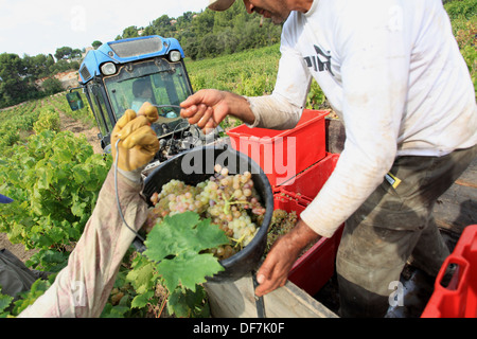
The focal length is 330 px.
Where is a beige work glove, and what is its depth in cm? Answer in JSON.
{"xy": [135, 141], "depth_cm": 56.8}
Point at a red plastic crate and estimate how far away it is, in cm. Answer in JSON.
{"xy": [314, 256], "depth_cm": 106.5}
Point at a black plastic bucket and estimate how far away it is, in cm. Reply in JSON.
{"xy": [201, 172], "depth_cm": 84.1}
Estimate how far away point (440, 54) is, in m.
0.65
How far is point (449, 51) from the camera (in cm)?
66.5
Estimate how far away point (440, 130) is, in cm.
69.7
